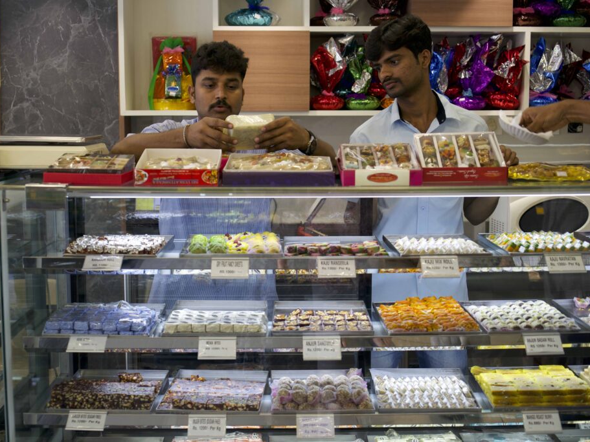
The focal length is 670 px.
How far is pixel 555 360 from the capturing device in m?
2.67

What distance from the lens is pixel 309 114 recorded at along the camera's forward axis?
15.3 ft

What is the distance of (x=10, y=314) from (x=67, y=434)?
1.86 feet

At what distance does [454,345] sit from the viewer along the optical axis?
228cm

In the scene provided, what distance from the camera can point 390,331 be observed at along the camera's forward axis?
230 cm

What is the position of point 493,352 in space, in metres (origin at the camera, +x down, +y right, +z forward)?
(0.51, 0.77, 2.61)

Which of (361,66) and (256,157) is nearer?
(256,157)

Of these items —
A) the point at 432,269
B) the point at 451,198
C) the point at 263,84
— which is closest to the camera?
the point at 432,269

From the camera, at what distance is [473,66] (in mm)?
4614

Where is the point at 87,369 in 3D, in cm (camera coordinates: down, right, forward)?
(57, -80, 258)

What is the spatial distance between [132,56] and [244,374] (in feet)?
10.0

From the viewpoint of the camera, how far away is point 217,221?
252cm

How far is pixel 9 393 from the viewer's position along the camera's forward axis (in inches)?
89.3

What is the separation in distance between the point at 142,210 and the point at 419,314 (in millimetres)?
1064

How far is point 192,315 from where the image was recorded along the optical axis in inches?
95.0

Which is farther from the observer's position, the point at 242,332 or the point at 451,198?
the point at 451,198

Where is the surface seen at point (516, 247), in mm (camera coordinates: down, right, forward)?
(93, 772, 2342)

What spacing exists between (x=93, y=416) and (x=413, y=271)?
120cm

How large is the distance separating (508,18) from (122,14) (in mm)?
2606

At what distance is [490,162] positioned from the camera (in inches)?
89.4

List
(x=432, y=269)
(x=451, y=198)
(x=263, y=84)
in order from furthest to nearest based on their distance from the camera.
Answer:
(x=263, y=84) → (x=451, y=198) → (x=432, y=269)

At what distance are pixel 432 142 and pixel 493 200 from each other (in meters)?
0.42

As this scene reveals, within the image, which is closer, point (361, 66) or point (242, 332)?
point (242, 332)
